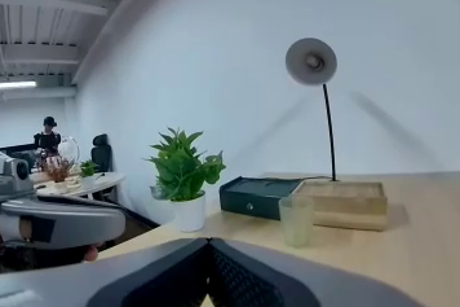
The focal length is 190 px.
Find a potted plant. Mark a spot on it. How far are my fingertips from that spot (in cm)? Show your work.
Where the fingertips would meet: at (199, 240), depth: about 10.7 cm
Potted plant: at (181, 170), depth: about 48.3 cm
Forward = object depth - fingertip depth = 48.3 - 10.7 = 37.6 cm
Right of the fingertips: about -6.8 cm
Down from the fingertips: about 0.2 cm
Straight-line distance = sqrt(forward^2 + right^2 + down^2) = sqrt(37.6^2 + (-6.8)^2 + 0.2^2) = 38.2 cm
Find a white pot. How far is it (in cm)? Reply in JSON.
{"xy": [190, 213], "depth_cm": 48.6}
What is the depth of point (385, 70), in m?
0.58
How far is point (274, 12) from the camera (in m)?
0.84
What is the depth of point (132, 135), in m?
2.00
